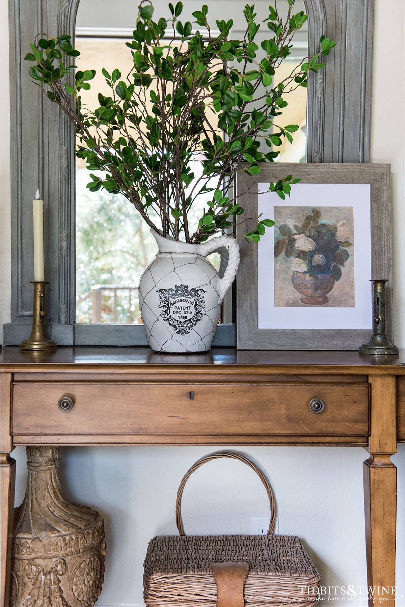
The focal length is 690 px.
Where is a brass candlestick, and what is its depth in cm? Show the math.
Pixel: (379, 324)
Opposite edges: (379, 279), (379, 353)
Size in the image = 353 - 279 = 74 px
Real size ~ 17.6 cm
Depth = focal length * real size / size in the image = 690 * 17.6 / 74 = 164.1 cm
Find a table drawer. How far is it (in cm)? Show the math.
Pixel: (192, 408)
Opposite edges: (15, 408), (367, 408)
Size in the image = 367 - 15 = 352 px
Real size ~ 74.2 cm
Depth = focal length * real size / size in the image = 690 * 74.2 / 352 = 145.4 cm
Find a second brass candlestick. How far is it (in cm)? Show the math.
Pixel: (38, 321)
Opposite edges: (37, 350), (39, 280)
Size in the image = sqrt((39 - 37)**2 + (350 - 280)**2) = 70 px
Real size ~ 17.1 cm
Depth = focal length * real size / size in the image = 690 * 17.1 / 70 = 168.6 cm
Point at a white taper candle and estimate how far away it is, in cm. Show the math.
Pixel: (38, 237)
Opposite edges: (38, 189), (39, 279)
Size in the image = sqrt((39 - 38)**2 + (279 - 189)**2) = 90 px
Real size ~ 21.6 cm
Depth = focal length * real size / size in the image = 690 * 21.6 / 90 = 165.6 cm
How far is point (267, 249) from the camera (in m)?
1.788
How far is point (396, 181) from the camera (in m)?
1.861
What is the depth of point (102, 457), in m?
1.915
